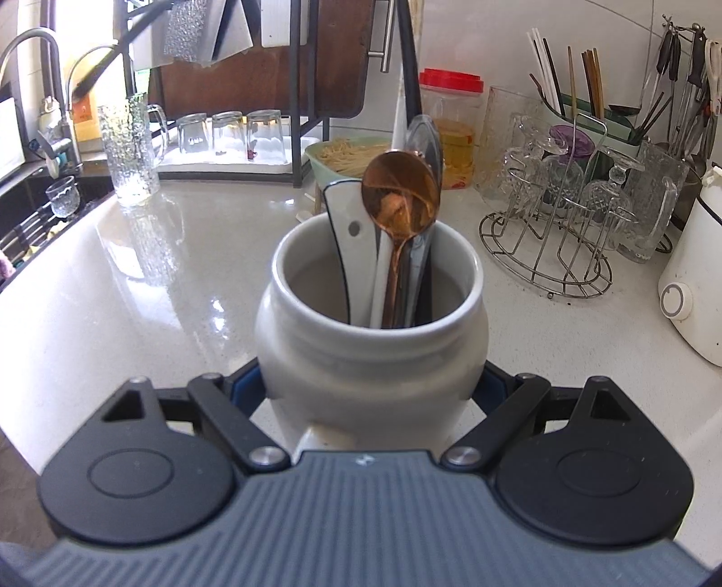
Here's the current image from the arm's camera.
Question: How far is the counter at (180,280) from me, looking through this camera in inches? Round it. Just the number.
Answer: 11

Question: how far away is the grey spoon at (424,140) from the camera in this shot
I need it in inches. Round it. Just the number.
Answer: 4

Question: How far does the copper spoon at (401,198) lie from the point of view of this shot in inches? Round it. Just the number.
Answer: 4

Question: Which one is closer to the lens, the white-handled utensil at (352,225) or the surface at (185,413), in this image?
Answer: surface at (185,413)

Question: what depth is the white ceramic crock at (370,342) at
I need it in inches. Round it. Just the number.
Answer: 3

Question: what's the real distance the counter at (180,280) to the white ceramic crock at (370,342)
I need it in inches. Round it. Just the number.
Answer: 11

